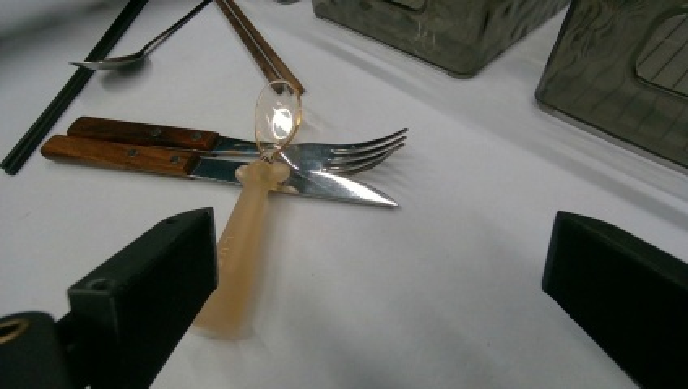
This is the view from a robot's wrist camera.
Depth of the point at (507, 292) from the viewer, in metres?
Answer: 0.134
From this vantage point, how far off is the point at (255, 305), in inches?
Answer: 5.5
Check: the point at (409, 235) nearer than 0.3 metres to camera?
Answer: yes
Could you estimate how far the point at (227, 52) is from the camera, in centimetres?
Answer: 26.4
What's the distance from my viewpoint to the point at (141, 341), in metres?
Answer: 0.061
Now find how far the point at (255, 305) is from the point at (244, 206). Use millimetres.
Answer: 42
